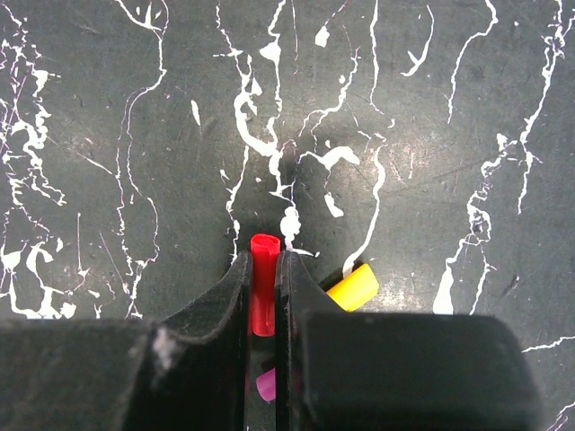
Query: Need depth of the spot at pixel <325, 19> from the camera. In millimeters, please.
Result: approximately 139 mm
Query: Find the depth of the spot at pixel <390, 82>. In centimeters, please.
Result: approximately 14.1 cm
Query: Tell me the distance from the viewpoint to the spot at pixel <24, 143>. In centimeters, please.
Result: approximately 15.0 cm
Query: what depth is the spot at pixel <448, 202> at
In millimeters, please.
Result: approximately 147 mm
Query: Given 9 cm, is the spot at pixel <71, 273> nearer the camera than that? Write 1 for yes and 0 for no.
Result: 0
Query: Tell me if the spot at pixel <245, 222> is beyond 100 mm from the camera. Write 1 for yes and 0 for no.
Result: 1
